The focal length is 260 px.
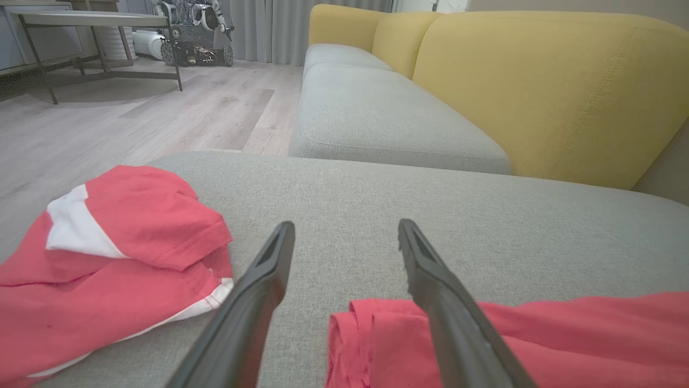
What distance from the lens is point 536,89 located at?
0.649 meters

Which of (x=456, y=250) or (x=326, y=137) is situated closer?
(x=456, y=250)

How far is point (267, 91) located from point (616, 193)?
222.1 cm

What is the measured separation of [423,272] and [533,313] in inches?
6.93

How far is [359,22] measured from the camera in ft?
7.874

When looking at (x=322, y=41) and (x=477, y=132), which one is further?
(x=322, y=41)

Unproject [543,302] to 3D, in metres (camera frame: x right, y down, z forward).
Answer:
(0.163, 0.080, 0.210)

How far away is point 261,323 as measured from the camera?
0.228 feet

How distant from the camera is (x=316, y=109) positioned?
72.1cm

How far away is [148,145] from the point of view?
115.7cm

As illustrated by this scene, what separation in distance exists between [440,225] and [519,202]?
6.12 inches

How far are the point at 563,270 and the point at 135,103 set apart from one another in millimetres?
2120

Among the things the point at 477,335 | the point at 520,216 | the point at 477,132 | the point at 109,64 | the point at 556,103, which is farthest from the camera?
the point at 109,64

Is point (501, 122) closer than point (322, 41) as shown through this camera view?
Yes

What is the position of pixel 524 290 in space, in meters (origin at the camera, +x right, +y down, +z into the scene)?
(0.163, 0.077, 0.234)

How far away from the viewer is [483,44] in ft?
2.881

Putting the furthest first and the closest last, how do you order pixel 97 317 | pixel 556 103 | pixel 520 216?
pixel 556 103
pixel 520 216
pixel 97 317

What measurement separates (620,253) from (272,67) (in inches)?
135.08

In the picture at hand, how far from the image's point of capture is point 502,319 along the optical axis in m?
0.190

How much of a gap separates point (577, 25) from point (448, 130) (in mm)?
366

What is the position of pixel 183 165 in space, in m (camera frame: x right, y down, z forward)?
(-0.232, -0.058, 0.374)

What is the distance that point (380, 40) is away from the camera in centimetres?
220.8

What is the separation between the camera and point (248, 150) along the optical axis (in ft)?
4.063
